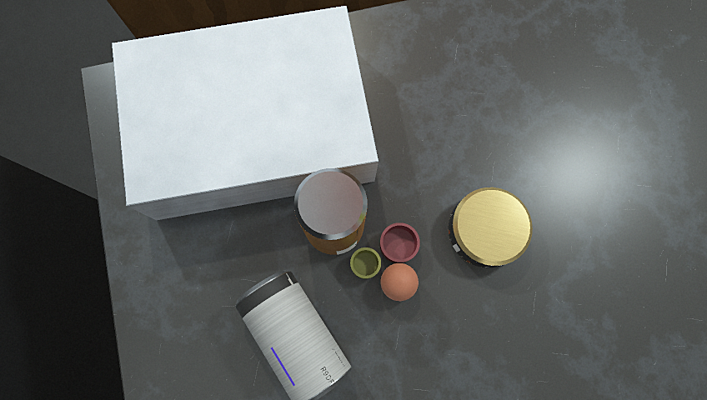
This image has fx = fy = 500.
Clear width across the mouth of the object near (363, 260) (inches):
1.1
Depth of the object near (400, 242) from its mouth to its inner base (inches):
0.7
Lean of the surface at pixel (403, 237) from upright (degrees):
90
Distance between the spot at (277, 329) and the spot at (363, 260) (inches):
4.9
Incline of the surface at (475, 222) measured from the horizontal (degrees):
0
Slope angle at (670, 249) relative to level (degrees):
0
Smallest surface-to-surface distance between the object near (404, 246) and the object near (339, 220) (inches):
0.8
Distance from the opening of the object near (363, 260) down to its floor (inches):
0.7
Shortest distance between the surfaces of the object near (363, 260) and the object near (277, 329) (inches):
2.1
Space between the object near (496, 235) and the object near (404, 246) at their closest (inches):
1.4
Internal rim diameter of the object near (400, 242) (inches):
1.5
